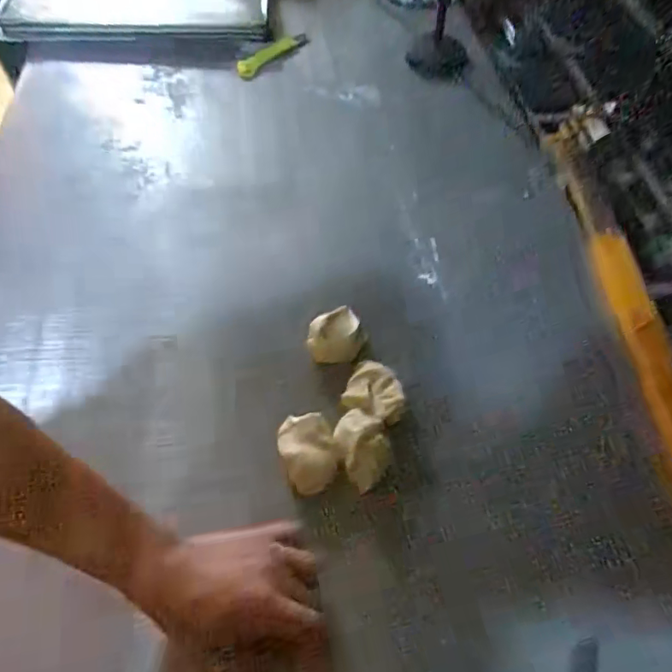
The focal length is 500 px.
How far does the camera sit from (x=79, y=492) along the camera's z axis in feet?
1.145

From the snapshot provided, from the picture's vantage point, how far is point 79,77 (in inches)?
31.29

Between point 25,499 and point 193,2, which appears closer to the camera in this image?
point 25,499

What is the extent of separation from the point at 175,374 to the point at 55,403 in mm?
117

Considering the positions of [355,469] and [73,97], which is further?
[73,97]

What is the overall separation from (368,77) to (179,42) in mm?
358

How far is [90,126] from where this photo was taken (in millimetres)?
757

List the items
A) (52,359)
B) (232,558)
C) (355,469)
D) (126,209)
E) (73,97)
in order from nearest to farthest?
(232,558) → (355,469) → (52,359) → (126,209) → (73,97)

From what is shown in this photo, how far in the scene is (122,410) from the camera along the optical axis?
51.1cm

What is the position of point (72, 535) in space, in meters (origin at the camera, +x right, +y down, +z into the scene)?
(-0.182, 0.138, 0.348)

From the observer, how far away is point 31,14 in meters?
0.982

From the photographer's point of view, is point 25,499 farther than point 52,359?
No

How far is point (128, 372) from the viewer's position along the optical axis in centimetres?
54.1

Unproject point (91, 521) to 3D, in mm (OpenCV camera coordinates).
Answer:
(-171, 129, 353)

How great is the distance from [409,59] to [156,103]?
45.4cm

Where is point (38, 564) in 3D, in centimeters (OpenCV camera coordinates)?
(-23.5, 18.0, 39.8)

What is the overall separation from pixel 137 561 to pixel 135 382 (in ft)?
0.711

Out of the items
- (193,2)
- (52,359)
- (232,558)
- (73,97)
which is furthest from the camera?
(193,2)

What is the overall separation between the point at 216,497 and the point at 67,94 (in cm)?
68.3

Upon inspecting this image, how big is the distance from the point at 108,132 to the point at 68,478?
58.9 centimetres

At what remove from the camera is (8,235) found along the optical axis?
0.622 m

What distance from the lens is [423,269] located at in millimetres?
608

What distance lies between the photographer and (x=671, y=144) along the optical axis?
0.619 meters
